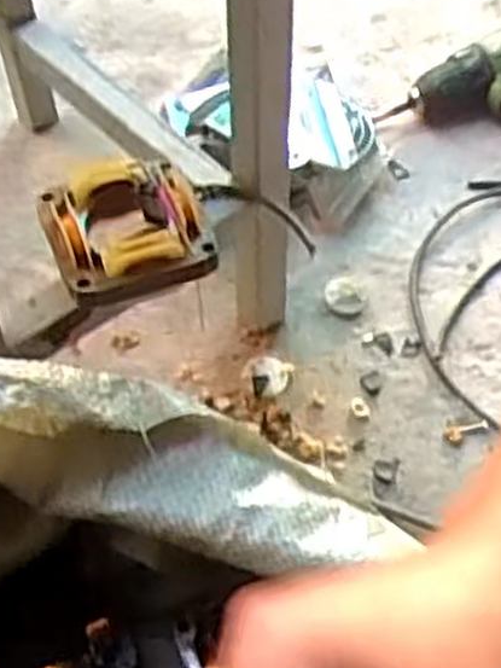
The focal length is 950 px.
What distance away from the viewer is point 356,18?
888 millimetres

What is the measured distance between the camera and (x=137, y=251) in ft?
1.61

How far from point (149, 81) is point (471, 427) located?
41.7cm

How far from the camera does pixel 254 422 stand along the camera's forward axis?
62.9 cm

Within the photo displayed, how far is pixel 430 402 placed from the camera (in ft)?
2.10

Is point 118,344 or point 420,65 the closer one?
point 118,344

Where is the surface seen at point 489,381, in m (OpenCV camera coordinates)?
(0.166, 0.033, 0.652)

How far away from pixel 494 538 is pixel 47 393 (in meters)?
0.21

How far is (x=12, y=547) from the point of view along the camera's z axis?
45.2 cm

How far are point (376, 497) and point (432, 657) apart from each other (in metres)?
0.36

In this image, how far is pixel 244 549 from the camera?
0.42 meters

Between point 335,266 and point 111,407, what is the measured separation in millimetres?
312

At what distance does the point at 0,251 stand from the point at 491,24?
1.655ft

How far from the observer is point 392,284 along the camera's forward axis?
706 mm

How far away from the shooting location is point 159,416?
0.44 metres

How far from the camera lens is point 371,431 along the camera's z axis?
0.62 meters

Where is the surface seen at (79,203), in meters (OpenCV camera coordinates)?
(-0.092, -0.069, 0.531)

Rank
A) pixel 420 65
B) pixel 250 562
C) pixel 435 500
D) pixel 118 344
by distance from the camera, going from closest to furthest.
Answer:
pixel 250 562
pixel 435 500
pixel 118 344
pixel 420 65

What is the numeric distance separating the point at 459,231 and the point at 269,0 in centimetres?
30.3

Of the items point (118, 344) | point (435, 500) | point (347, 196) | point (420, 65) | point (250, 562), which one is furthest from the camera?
point (420, 65)

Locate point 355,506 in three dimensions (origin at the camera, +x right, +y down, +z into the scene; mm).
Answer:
(51, 83, 450)

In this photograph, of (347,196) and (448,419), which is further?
(347,196)

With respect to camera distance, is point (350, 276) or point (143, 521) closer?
point (143, 521)
